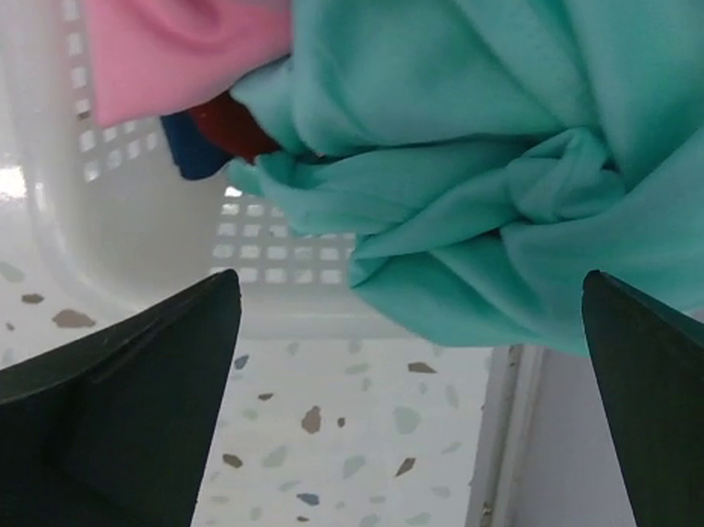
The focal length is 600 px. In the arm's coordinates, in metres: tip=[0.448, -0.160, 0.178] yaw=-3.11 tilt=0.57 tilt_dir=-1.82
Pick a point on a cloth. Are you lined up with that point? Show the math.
Cloth: pixel (197, 159)
Spot straight below the gripper: (386, 217)
Error right in the image: about -0.070 m
Error up in the image: about 0.006 m
Image right, in the arm's axes = (cos(yaw), sin(yaw)) = (cos(-3.11), sin(-3.11)) = (-1.000, -0.032)
Image up, in the arm's axes = (-sin(yaw), cos(yaw)) = (0.032, -1.000)
Move = error right * image right + error up * image up = -0.070 * (-1.000, -0.032) + 0.006 * (0.032, -1.000) = (0.070, -0.004) m
Target = tip + move = (0.448, -0.160) + (0.070, -0.004) = (0.518, -0.164) m
Distance to move = sqrt(0.070^2 + (-0.004)^2) = 0.070 m
Lined up (within 0.02 m)? 0.070 >= 0.02, so no
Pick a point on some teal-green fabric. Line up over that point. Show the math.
Teal-green fabric: pixel (546, 83)
Spot straight below the gripper: (386, 217)
Error right in the image: about 0.038 m
Error up in the image: about 0.046 m
Image right, in the arm's axes = (cos(yaw), sin(yaw)) = (cos(-3.11), sin(-3.11)) = (-1.000, -0.032)
Image up, in the arm's axes = (-sin(yaw), cos(yaw)) = (0.032, -1.000)
Move = error right * image right + error up * image up = 0.038 * (-1.000, -0.032) + 0.046 * (0.032, -1.000) = (-0.037, -0.047) m
Target = tip + move = (0.448, -0.160) + (-0.037, -0.047) = (0.411, -0.207) m
Distance to move = sqrt((-0.037)^2 + (-0.047)^2) = 0.060 m
Already lined up (within 0.02 m)? 0.060 >= 0.02, so no
